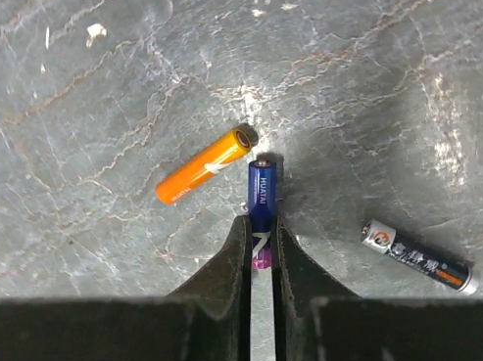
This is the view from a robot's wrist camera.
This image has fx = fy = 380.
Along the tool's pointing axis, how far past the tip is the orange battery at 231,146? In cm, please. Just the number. 1.4
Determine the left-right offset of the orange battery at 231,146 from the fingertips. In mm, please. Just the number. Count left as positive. 10
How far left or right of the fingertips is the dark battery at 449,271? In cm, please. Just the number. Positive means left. -6.5
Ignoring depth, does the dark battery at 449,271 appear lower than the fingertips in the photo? yes
